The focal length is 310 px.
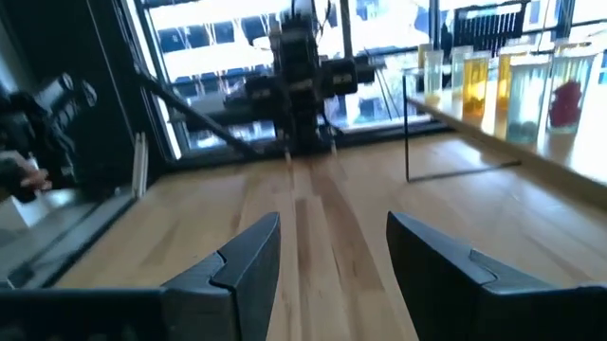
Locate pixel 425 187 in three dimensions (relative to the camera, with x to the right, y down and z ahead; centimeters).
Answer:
(19.0, 2.7, 50.1)

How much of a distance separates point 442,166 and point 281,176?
0.308 m

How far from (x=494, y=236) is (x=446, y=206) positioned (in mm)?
84

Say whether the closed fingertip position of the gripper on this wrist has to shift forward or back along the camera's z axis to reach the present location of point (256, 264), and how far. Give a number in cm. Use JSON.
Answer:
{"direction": "back", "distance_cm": 3.9}

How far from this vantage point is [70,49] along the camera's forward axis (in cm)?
71.0

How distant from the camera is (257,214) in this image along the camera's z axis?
19.33 inches

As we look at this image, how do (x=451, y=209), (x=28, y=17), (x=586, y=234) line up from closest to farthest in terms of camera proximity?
(x=586, y=234)
(x=451, y=209)
(x=28, y=17)

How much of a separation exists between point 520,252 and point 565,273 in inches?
1.67

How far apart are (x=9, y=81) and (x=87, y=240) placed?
50.8cm

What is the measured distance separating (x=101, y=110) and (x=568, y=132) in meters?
0.881

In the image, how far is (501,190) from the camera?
45.9 centimetres

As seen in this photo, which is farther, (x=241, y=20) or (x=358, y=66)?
(x=241, y=20)

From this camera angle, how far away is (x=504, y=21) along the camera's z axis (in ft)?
6.877

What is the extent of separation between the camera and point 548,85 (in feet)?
0.807

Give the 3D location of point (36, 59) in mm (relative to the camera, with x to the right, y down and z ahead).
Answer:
(-667, -272, 742)

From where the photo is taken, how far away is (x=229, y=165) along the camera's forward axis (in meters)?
0.724

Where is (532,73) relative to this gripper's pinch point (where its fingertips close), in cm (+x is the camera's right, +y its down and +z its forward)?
(15.5, -9.1, 11.6)

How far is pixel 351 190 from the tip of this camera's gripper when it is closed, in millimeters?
421

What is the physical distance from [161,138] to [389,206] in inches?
21.05

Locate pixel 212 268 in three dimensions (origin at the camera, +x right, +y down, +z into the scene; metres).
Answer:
(-0.020, 0.021, 0.065)

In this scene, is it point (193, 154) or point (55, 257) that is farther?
point (193, 154)

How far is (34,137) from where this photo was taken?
2.184 feet

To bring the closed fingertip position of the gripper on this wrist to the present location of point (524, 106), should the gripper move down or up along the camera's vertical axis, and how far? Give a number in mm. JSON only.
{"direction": "up", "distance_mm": 68}

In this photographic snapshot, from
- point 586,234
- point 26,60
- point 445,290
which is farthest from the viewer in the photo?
point 26,60

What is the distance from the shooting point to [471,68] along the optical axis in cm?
31.6

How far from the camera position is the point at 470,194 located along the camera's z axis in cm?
46.0

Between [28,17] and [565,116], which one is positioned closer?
[565,116]
